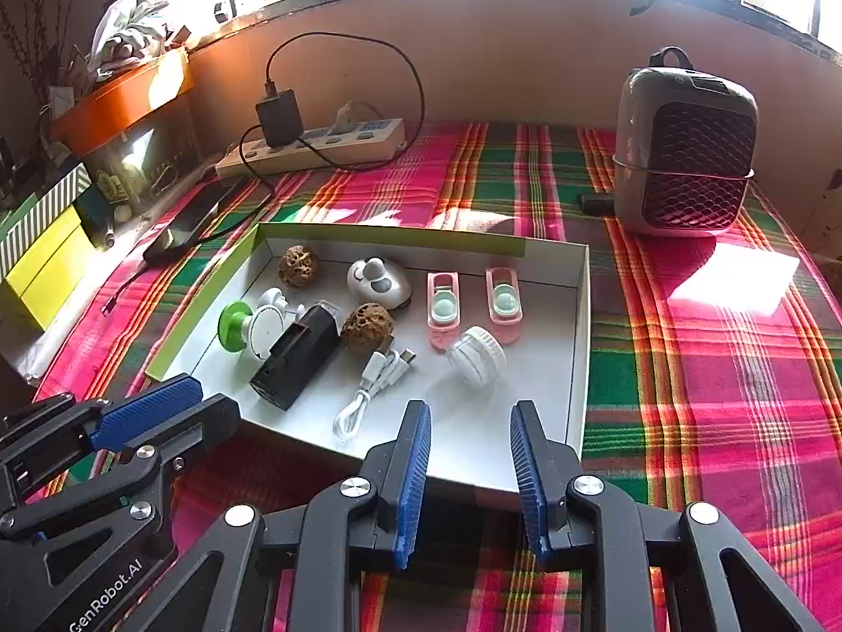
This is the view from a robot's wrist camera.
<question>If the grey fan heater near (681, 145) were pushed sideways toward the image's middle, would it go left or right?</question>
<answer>left</answer>
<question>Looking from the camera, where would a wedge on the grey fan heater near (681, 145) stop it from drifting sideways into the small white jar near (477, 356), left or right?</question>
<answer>left</answer>
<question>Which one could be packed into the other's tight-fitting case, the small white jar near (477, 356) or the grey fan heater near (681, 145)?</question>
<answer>the small white jar</answer>
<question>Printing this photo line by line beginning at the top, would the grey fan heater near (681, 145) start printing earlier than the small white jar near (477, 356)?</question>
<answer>yes</answer>
